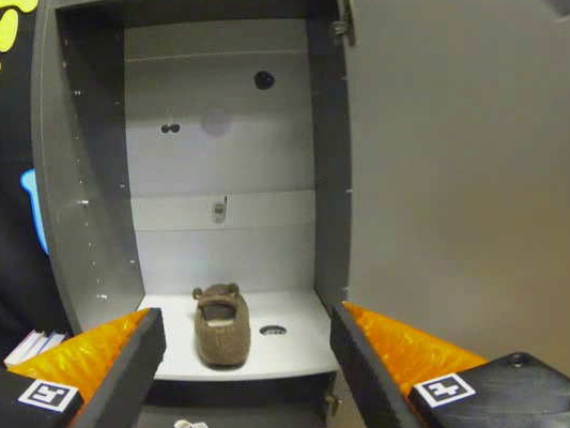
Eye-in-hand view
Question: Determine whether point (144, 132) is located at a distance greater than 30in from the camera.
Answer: no

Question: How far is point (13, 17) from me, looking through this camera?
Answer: about 61.9cm

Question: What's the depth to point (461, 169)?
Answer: about 21.0cm

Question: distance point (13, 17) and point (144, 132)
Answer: about 68.6cm

